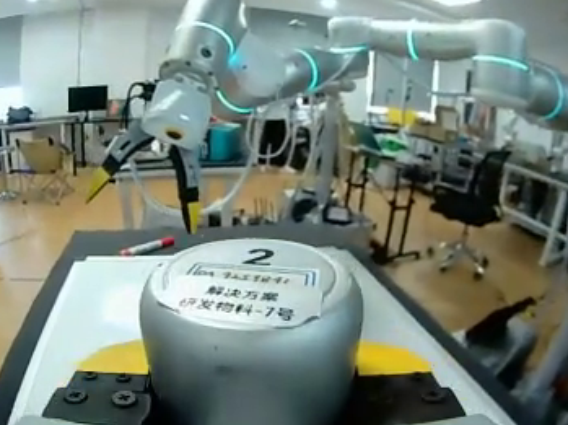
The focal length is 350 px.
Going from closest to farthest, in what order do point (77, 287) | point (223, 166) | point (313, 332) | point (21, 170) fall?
point (313, 332)
point (77, 287)
point (223, 166)
point (21, 170)

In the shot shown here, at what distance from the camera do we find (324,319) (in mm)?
66

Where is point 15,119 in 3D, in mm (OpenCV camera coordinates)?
(-3867, -1304, 3736)

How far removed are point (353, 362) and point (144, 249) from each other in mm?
696

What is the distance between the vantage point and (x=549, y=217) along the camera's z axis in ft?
9.07

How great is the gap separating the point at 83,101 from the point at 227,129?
3.56m

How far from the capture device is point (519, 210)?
10.552 feet

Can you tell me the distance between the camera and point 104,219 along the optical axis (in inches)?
110.34

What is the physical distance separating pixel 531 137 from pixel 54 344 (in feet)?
14.39

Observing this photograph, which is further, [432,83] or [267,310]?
[432,83]

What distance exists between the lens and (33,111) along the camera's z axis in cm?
393.3

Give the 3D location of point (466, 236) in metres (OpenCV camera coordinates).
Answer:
(1.401, 0.200, 2.384)

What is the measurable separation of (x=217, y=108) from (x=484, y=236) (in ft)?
10.37

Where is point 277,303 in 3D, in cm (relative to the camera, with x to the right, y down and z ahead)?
(-0.1, 1.8, 6.8)

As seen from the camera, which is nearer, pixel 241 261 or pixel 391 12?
pixel 241 261

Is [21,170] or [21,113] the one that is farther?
[21,113]

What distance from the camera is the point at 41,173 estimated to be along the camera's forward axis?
289.8 cm

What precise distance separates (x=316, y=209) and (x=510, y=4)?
11.980 ft

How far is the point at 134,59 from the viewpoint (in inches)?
171.85

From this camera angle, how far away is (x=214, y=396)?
0.06 m

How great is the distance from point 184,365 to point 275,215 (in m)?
2.68

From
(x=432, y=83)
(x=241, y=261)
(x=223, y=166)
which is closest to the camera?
(x=241, y=261)

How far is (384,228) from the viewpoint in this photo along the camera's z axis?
2.92 metres
